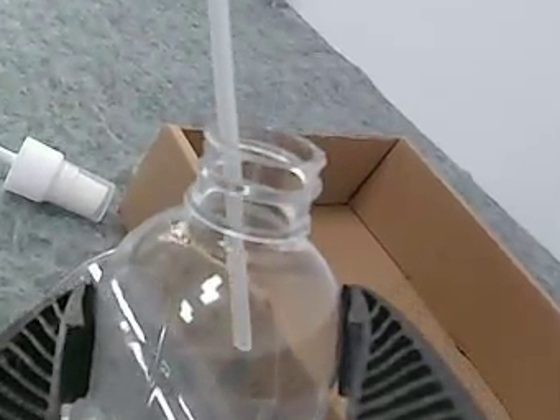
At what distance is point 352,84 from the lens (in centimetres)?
53.7

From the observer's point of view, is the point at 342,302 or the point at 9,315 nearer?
the point at 342,302

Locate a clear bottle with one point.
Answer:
[206,301]

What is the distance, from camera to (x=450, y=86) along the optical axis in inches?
20.33

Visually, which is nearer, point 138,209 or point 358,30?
point 138,209

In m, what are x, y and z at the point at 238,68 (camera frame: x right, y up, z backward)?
(-0.026, 0.091, -0.470)

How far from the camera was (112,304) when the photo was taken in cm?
13.0

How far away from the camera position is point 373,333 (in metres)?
0.121

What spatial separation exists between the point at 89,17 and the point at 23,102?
10.5cm

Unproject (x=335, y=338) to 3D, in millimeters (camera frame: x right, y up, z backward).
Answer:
(10, -23, -134)

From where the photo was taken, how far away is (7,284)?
26.2 cm

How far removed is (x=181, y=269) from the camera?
0.128 m

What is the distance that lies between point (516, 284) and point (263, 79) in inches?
8.32

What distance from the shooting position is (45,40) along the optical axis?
1.253ft

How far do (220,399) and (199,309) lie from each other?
1.5 cm

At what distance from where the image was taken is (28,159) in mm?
284

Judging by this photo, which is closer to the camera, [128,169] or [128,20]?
[128,169]

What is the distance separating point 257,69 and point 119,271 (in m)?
0.363
